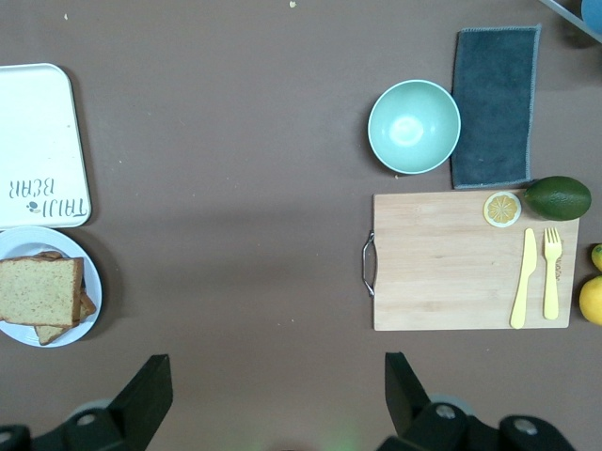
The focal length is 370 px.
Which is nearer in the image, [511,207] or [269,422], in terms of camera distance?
[511,207]

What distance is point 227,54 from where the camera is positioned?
0.57 meters

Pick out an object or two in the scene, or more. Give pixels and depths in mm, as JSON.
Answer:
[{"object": "plate", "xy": [92, 282], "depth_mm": 617}]

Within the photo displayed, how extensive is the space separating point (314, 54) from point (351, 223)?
27.3cm

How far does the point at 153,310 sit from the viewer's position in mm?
654

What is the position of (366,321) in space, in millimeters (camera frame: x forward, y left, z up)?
(638, -111, -166)

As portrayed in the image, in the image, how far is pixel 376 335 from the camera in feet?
2.10

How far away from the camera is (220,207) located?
0.61 meters

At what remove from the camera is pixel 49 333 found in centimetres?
61.9

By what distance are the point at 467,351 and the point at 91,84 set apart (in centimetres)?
78.0

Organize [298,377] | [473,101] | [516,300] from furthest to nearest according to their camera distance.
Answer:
[298,377] → [516,300] → [473,101]

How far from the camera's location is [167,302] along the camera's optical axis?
25.59 inches

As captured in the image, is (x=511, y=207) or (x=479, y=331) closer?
(x=511, y=207)

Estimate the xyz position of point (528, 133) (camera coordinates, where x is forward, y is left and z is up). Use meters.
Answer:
(0.567, -0.354, 0.147)

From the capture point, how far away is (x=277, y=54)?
0.57m

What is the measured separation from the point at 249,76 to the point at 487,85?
37.0 cm

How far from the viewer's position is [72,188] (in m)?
0.62

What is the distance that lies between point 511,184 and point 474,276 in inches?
6.33
